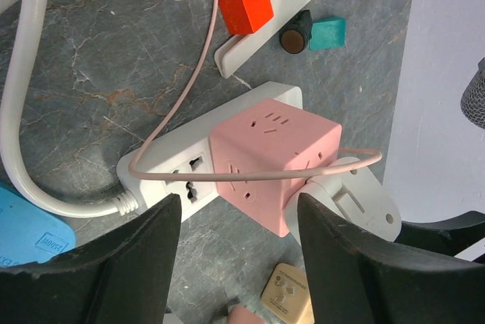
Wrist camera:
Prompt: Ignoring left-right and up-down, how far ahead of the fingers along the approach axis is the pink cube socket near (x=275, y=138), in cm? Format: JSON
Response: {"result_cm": 4.1}

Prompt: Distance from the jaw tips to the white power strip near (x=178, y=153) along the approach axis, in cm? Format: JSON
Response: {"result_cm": 3.7}

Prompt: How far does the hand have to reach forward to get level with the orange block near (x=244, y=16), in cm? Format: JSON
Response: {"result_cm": 12.0}

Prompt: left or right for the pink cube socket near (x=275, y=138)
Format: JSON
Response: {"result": "right"}

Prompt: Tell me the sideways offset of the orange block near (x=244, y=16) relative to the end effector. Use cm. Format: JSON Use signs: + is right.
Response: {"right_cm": 0.4}

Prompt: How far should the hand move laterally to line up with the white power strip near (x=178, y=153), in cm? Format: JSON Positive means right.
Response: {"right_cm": -3.6}

